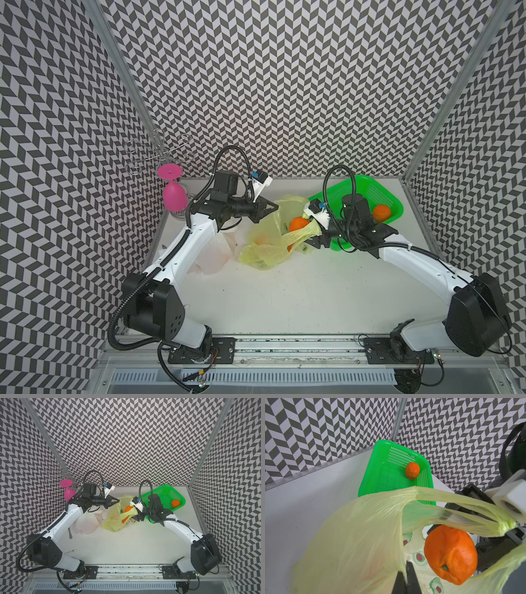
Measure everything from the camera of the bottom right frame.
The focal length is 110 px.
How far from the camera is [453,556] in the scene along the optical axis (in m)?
0.125

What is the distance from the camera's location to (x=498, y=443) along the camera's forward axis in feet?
1.588

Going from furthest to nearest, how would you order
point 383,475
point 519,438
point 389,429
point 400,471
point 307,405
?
point 389,429, point 400,471, point 383,475, point 307,405, point 519,438

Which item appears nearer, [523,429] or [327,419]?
[523,429]

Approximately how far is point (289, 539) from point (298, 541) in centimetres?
2.1

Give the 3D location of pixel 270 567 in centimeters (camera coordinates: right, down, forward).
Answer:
(-28.5, 15.2, 25.5)

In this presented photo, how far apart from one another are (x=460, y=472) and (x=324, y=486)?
679 mm

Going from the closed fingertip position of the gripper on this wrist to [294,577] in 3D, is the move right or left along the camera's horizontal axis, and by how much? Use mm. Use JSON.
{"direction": "left", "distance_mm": 238}

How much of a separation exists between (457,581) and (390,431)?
2.415 ft

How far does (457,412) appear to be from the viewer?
51.2 cm

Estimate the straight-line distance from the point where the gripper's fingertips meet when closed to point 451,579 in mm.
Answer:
81

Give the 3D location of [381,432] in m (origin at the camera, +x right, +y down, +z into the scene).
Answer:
(-0.073, -0.324, 0.625)

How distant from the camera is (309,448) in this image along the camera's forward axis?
38.6cm

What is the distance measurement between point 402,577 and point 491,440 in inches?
26.28

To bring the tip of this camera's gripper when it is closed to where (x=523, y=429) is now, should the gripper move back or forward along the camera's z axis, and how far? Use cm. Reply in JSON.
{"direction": "forward", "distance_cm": 4.6}

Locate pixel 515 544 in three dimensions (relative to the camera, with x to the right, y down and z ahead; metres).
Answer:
(0.150, 0.057, 0.126)

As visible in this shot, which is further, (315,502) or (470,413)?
(470,413)

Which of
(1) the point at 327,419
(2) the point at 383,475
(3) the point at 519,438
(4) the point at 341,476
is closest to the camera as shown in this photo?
(3) the point at 519,438

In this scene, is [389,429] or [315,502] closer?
[315,502]

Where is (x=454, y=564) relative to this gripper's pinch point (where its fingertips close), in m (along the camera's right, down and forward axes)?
(0.066, 0.020, 0.031)

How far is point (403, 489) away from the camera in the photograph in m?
0.156

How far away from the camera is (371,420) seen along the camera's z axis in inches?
20.52

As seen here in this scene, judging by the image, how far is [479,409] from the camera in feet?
1.531

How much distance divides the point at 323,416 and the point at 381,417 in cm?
28.3

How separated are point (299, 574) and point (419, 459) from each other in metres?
0.545

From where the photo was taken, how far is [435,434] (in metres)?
0.608

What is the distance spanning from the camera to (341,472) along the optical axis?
0.470 metres
